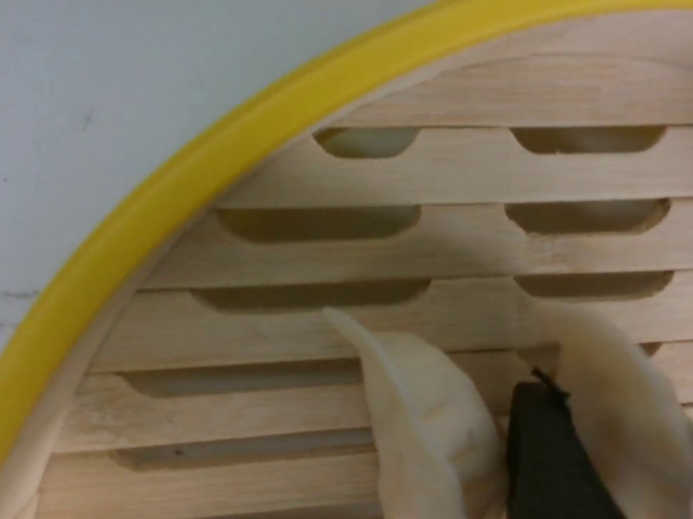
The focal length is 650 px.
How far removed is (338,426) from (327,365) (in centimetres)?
1.2

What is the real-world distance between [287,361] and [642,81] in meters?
0.090

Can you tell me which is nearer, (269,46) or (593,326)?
(593,326)

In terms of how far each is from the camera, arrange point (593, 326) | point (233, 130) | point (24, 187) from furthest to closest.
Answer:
point (24, 187)
point (593, 326)
point (233, 130)

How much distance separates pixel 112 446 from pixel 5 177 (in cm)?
6.3

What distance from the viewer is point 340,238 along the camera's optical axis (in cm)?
12.4

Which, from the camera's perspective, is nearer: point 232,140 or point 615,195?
point 232,140

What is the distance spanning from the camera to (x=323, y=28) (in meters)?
0.148

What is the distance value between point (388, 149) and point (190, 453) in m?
0.068

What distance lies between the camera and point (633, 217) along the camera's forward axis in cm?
13.3

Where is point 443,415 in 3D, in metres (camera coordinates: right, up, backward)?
(0.016, -0.026, -0.108)

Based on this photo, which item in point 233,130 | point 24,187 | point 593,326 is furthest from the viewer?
point 24,187

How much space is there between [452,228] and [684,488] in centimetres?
6.1

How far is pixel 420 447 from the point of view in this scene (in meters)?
0.105

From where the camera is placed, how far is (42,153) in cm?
14.3

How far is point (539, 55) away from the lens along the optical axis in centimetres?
12.6

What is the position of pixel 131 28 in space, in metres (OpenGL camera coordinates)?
(-0.046, 0.050, -0.144)

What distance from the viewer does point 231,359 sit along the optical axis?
0.400 ft

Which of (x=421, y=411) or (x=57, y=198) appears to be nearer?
(x=421, y=411)

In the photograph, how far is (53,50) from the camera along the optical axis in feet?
0.467

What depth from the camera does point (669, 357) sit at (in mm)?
133

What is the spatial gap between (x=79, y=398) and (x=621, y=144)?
11.5 cm

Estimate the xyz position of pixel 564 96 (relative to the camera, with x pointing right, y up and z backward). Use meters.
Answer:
(0.043, 0.032, -0.127)
